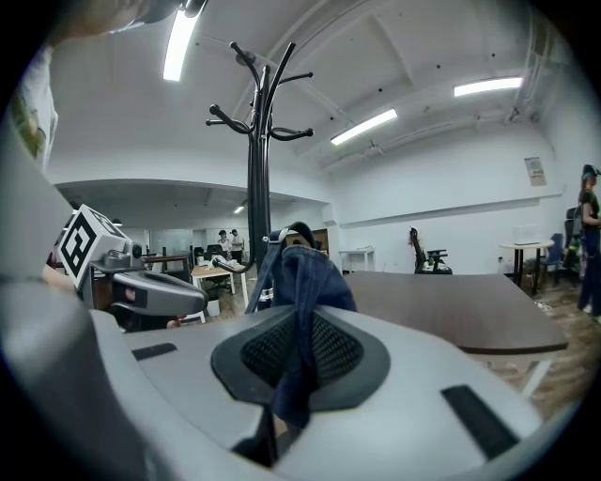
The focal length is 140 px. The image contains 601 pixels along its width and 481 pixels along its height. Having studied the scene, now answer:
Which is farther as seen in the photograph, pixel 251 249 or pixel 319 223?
pixel 319 223

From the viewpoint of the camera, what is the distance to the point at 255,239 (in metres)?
0.302

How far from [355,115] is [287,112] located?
1.288 metres

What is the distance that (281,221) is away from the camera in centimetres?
578.6

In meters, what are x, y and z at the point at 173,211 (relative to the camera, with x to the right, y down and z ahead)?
(-4.451, -0.860, 3.864)

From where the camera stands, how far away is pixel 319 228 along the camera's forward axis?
4.458m

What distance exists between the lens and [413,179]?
96.89 inches

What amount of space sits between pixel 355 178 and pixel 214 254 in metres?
3.950

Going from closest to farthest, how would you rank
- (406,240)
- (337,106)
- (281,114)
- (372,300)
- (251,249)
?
(251,249) → (372,300) → (337,106) → (281,114) → (406,240)

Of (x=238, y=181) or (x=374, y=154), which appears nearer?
(x=238, y=181)

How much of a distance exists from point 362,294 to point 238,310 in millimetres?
2172

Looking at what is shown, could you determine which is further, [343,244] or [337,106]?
[343,244]

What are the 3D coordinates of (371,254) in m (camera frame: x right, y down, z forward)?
(1.823, 0.458, 3.468)

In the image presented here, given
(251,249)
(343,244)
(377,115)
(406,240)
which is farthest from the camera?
(343,244)

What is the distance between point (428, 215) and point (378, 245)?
4.467 feet

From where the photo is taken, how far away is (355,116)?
213.9 centimetres

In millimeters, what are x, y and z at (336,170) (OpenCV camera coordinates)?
(1044, -1983, 3945)

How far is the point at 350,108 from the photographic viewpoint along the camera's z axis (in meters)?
2.006

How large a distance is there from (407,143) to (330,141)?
5.893 ft

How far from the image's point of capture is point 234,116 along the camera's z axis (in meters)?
2.030

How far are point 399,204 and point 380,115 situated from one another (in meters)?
1.929

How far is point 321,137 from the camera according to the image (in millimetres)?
2801

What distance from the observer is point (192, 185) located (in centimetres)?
210.9
